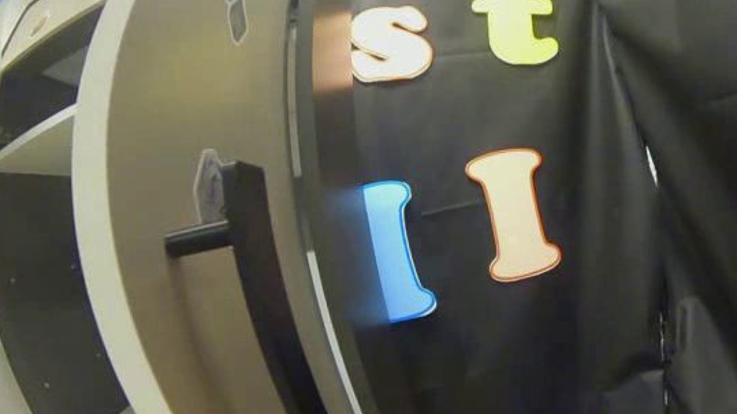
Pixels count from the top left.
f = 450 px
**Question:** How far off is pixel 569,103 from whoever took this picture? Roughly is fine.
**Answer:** 94 cm

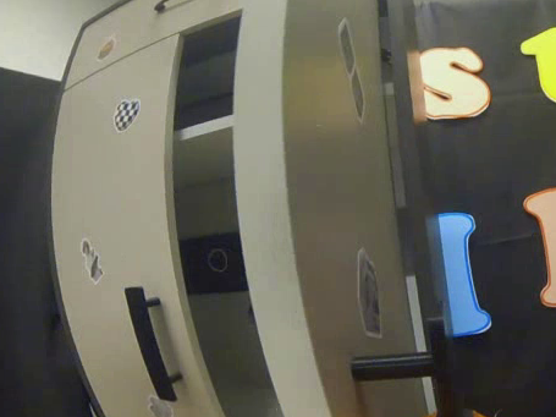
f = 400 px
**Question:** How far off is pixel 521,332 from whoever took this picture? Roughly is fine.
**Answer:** 72 cm

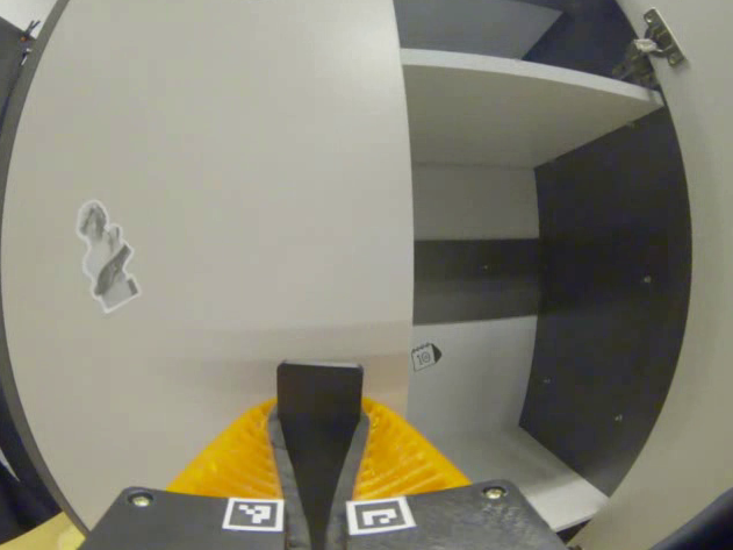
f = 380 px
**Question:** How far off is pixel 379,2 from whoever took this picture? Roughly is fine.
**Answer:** 17 cm

